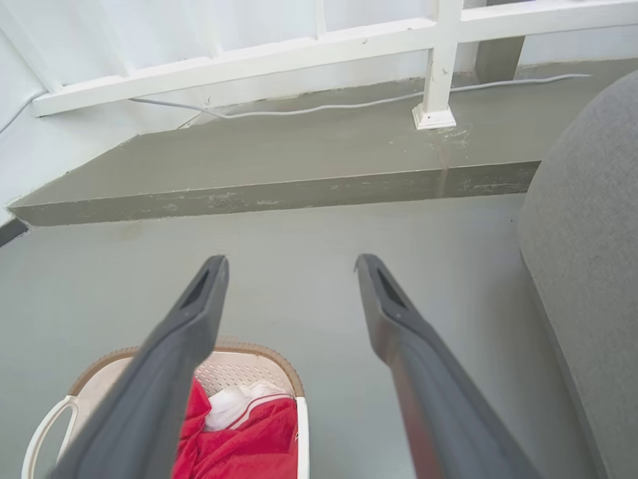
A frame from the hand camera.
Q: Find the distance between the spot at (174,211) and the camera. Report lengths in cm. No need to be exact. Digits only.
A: 70
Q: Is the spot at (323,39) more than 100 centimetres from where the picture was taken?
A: Nope
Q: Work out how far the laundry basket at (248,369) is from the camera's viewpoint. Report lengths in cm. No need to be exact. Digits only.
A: 40
